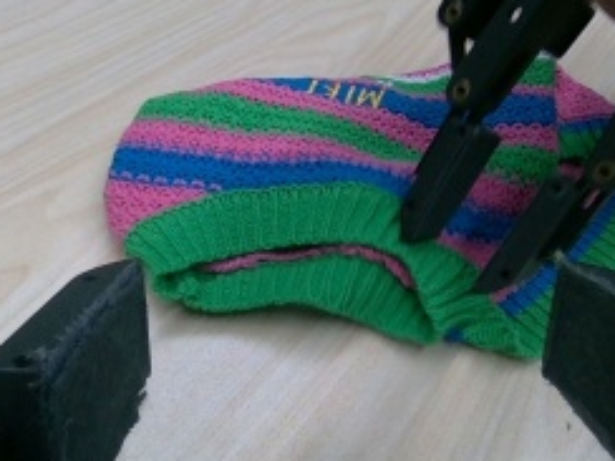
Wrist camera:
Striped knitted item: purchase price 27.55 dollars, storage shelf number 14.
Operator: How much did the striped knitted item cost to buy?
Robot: 27.55 dollars
Operator: Guess how far the hat at column 308, row 182 is from the lens. [centimeters] Roughly is fine.
Robot: Somewhere near 19 centimetres.
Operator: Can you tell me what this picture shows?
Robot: A striped knitted item in green, pink and blue lies on a pale wood-grain surface, with black gripper parts around it.
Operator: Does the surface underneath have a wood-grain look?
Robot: Yes, it has a pale wood-grain look.
